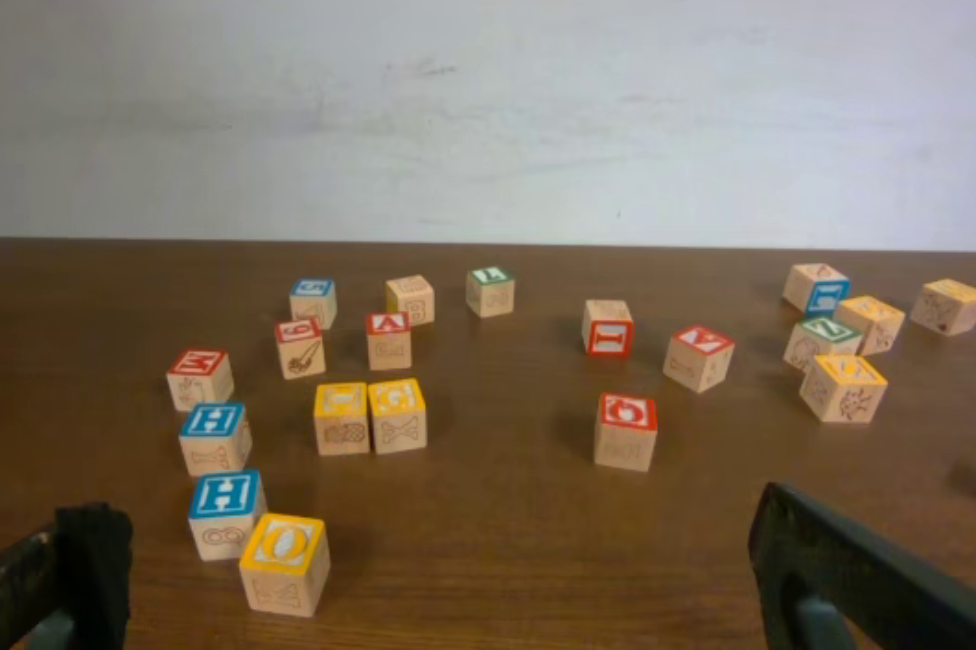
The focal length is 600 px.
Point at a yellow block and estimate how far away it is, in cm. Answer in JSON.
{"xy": [284, 540], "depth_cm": 26.7}
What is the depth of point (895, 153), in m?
0.56
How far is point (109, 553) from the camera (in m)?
0.09
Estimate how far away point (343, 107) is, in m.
0.59
